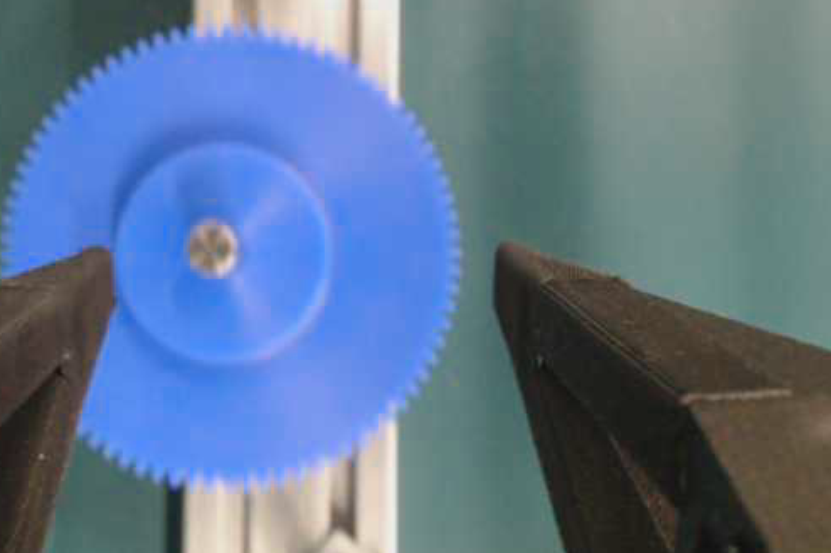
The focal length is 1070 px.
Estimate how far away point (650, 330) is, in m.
0.117
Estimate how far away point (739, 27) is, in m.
0.339
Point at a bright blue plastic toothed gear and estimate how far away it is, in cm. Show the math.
Location: (268, 200)
Edge pixels: (136, 48), (340, 455)
Size in the image = √((340 − 136)² + (455 − 48)²) = 455 px
Real size ≈ 12.3 cm
Depth = focal length × real size ÷ size in the image = 1070 × 12.3 ÷ 455 = 28.9 cm
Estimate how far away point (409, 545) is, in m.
0.330
